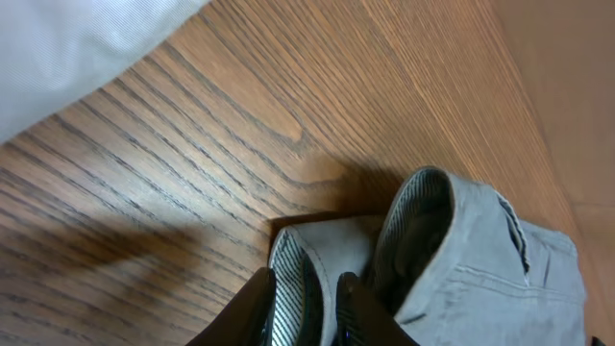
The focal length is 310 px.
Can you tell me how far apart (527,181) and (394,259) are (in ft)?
0.984

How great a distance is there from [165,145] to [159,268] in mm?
47

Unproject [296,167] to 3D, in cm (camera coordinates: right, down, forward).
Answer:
(-0.6, -0.3, 15.7)

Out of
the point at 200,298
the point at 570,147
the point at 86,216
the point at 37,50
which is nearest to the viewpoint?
the point at 37,50

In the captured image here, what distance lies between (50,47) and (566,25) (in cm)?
37.7

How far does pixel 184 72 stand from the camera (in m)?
0.123

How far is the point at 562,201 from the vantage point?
0.451 meters

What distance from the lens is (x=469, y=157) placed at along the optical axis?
0.272 metres

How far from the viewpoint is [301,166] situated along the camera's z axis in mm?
159

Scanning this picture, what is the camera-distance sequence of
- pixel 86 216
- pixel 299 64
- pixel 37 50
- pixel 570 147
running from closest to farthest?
pixel 37 50
pixel 86 216
pixel 299 64
pixel 570 147

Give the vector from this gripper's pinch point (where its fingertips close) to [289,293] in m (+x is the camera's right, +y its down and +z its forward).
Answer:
(-0.008, 0.020, 0.045)

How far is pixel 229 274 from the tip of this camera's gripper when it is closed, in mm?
53

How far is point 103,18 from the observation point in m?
0.089

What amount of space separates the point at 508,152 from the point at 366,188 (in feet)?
0.740

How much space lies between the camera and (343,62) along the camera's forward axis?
17.6 centimetres

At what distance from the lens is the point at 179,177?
4.80 inches

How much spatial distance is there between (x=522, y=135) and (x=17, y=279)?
0.423 m

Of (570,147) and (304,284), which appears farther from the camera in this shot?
(570,147)

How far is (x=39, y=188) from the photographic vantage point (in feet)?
0.316

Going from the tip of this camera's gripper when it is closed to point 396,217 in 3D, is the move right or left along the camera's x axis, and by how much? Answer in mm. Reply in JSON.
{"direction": "right", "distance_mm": 43}

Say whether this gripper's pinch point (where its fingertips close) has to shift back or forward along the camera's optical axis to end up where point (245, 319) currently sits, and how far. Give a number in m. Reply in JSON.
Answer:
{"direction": "back", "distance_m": 0.032}

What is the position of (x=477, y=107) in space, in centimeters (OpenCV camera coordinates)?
(15.2, -6.0, 28.0)

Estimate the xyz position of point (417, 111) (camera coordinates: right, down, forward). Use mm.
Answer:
(77, -44, 221)

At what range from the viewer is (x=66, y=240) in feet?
0.330

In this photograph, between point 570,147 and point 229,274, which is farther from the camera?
point 570,147

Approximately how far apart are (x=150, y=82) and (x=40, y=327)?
8.8 cm
